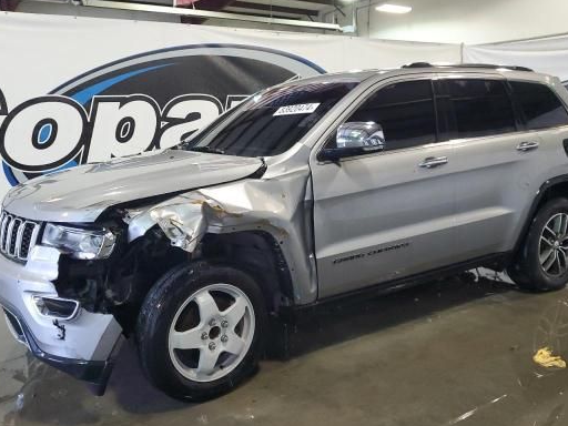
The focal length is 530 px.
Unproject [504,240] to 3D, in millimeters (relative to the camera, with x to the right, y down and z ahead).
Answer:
(1585, 196, 3767)

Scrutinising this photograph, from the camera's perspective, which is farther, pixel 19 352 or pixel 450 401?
pixel 19 352

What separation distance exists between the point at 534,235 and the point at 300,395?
87.4 inches

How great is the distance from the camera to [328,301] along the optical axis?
307 cm

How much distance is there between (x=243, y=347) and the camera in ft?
9.20

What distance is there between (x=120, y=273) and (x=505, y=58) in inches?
327

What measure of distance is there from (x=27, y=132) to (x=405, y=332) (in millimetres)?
4357

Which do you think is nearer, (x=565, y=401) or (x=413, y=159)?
(x=565, y=401)

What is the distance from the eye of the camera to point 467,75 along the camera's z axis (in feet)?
12.1

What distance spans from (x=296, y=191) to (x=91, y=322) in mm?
1221

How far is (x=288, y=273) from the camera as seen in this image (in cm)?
286

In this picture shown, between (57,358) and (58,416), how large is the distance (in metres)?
0.46

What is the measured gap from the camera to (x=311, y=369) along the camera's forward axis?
10.1ft

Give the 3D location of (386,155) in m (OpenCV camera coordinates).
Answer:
(0.62, -0.34, 3.18)

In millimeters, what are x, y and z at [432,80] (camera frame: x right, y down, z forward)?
(982, -878, 3501)

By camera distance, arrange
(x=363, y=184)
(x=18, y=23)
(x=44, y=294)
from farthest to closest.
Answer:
(x=18, y=23) > (x=363, y=184) > (x=44, y=294)

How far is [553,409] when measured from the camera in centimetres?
255

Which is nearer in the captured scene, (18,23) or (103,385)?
(103,385)

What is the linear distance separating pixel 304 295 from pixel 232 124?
1.44 meters

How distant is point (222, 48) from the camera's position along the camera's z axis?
6708 millimetres

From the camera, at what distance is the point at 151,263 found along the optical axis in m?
2.68

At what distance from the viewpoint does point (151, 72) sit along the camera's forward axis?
245 inches

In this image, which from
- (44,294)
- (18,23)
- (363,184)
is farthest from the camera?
(18,23)
